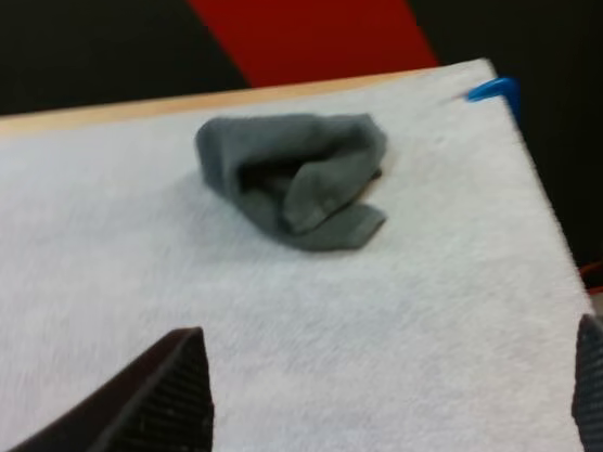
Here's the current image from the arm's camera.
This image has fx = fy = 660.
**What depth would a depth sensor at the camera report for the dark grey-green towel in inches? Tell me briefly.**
Somewhere near 22.0 inches.

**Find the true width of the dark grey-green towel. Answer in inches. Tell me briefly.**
About 5.7 inches, judging by the image.

